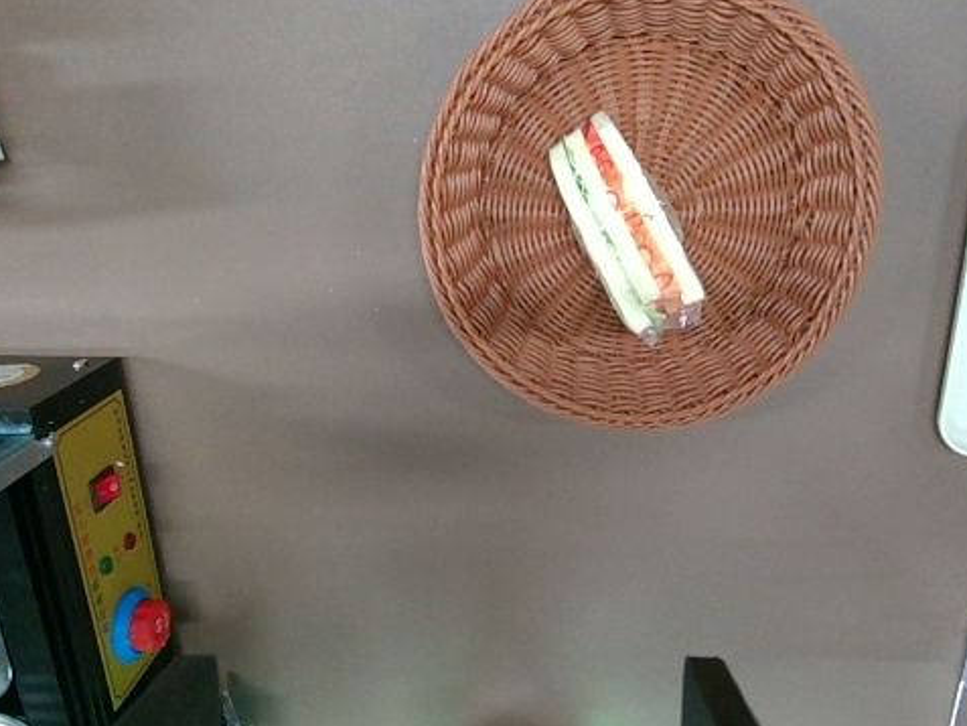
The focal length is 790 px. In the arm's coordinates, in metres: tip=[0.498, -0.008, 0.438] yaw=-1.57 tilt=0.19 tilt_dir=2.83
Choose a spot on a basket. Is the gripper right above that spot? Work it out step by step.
Basket: at (511, 325)
Where the gripper would land: (529, 287)
Offset right in the picture ≈ -0.012 m
Offset up in the picture ≈ -0.026 m
Picture right, in the arm's axes = (cos(yaw), sin(yaw)) = (cos(-1.57), sin(-1.57)) = (0.001, -1.000)
Picture up, in the arm's axes = (-sin(yaw), cos(yaw)) = (1.000, 0.001)
Move = offset right * picture right + offset up * picture up = -0.012 * (0.001, -1.000) + (-0.026) * (1.000, 0.001) = (-0.026, 0.012) m
Goal = tip + move = (0.498, -0.008) + (-0.026, 0.012) = (0.472, 0.004) m
Length of the move = sqrt((-0.026)^2 + 0.012^2) = 0.029 m
Lined up (within 0.02 m)? 0.029 >= 0.02, so no
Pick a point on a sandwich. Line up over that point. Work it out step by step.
Sandwich: at (627, 228)
Where the gripper would land: (529, 287)
Offset right in the picture ≈ 0.062 m
Offset up in the picture ≈ 0.051 m
Picture right, in the arm's axes = (cos(yaw), sin(yaw)) = (cos(-1.57), sin(-1.57)) = (0.001, -1.000)
Picture up, in the arm's axes = (-sin(yaw), cos(yaw)) = (1.000, 0.001)
Move = offset right * picture right + offset up * picture up = 0.062 * (0.001, -1.000) + 0.051 * (1.000, 0.001) = (0.051, -0.062) m
Goal = tip + move = (0.498, -0.008) + (0.051, -0.062) = (0.549, -0.070) m
Length of the move = sqrt(0.051^2 + (-0.062)^2) = 0.080 m
Already lined up (within 0.02 m)? 0.080 >= 0.02, so no
